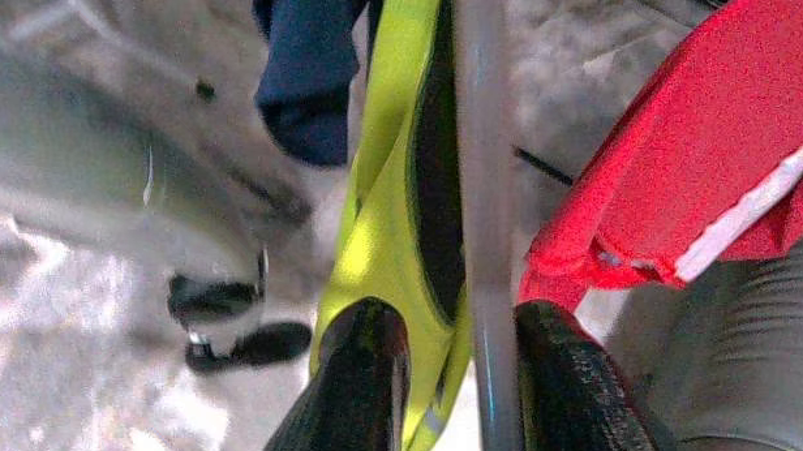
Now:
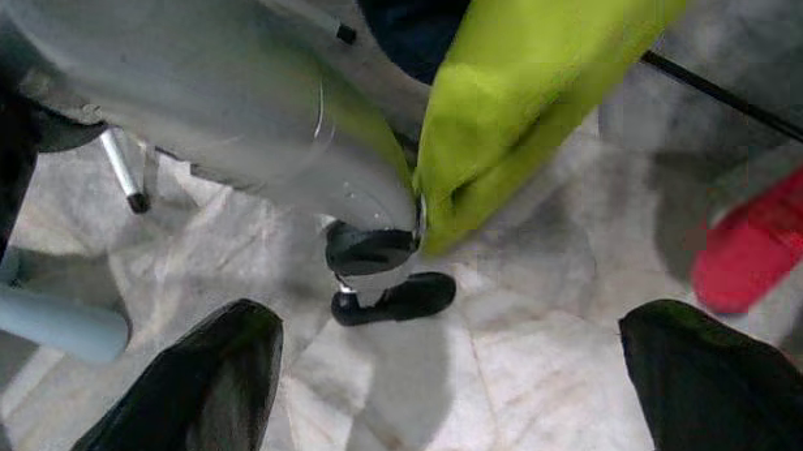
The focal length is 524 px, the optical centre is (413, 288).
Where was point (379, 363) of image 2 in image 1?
[235, 411]
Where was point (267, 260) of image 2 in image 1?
[116, 311]
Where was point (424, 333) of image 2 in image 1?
[281, 379]
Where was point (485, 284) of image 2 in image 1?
hidden
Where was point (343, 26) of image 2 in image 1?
[201, 83]
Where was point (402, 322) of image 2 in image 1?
[258, 370]
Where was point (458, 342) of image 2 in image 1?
hidden
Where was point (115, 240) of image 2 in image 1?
out of view
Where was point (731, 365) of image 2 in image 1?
on the gripper
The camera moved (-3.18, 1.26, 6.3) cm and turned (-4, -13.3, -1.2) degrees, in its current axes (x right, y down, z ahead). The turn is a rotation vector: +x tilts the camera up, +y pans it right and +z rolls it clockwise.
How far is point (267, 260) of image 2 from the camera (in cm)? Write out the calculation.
In image 1: (116, 311)
Lens distortion: small
With the camera's turn undone = (116, 311) rotated by (4, 13.3, 1.2) degrees = (260, 269)
Parallax in y = 269 - 260 = 9 px, too small to triangulate
Depth by eye ≈ 80.5 cm
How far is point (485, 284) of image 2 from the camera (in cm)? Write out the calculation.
In image 1: hidden, so can't triangulate
Depth by eye ≈ 75.9 cm
